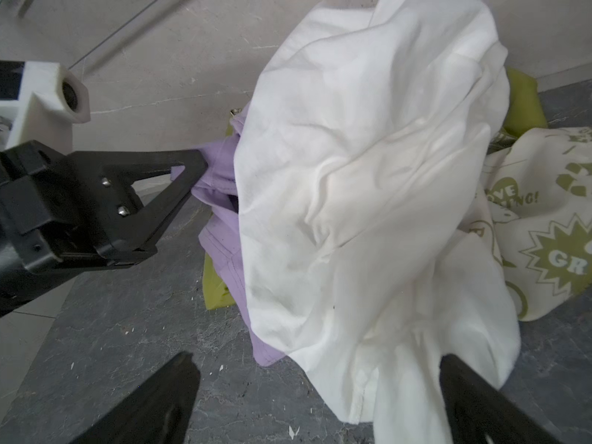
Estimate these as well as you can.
Question: To slide the white cloth at (425, 50) toward the centre of the photo, which side of it should I push, right or left?
a. left
b. right
Answer: b.

Question: With the gripper at the image centre, which of its sides is less likely to bump the white cloth at (425, 50), left or right?
a. right
b. left
Answer: b.

